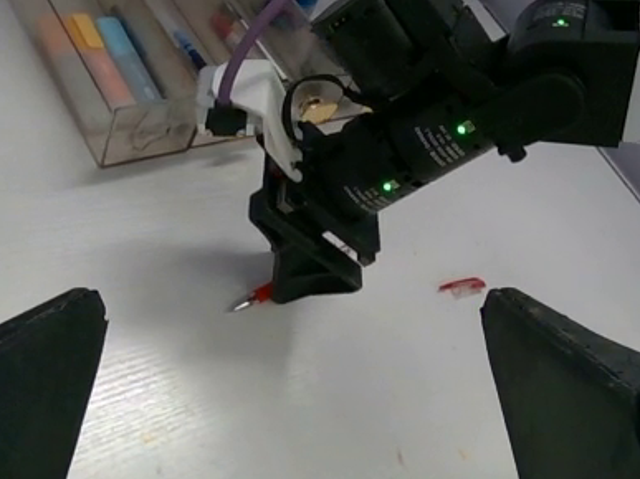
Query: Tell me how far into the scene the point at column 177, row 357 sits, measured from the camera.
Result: 43.4 centimeters
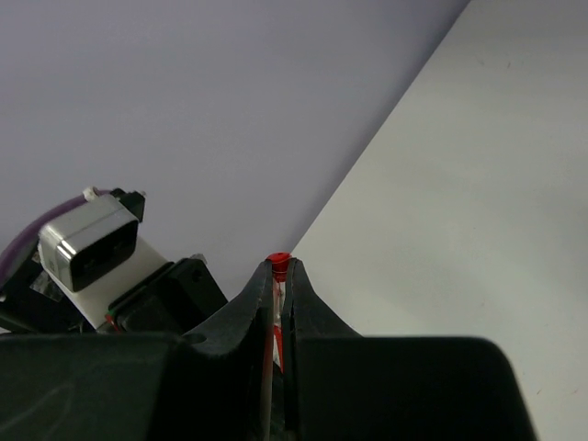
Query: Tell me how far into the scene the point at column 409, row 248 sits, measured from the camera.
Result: 47.5 centimeters
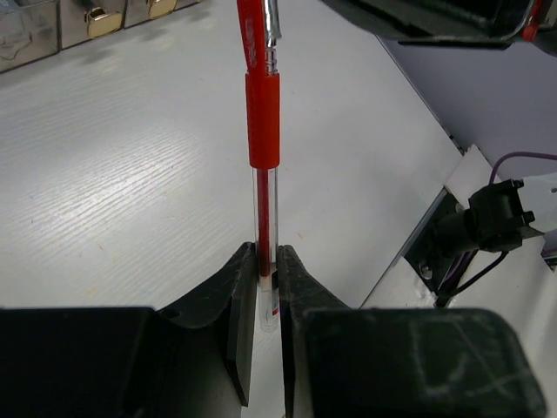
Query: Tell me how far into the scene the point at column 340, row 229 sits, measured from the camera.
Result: 45.9 centimeters
